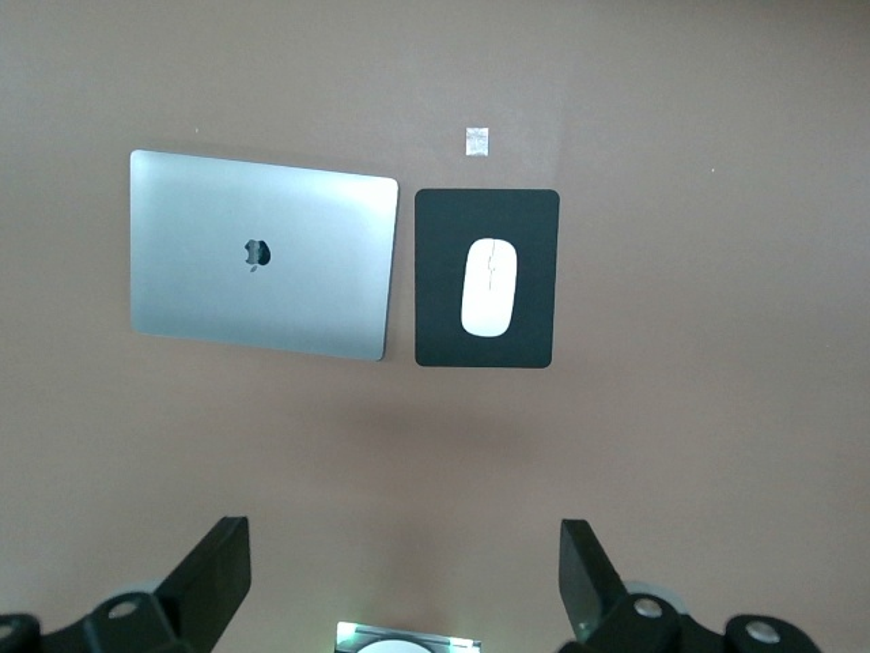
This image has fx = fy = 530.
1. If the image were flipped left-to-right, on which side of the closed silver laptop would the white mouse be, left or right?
Left.
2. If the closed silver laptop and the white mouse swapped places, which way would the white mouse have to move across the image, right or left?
Left.
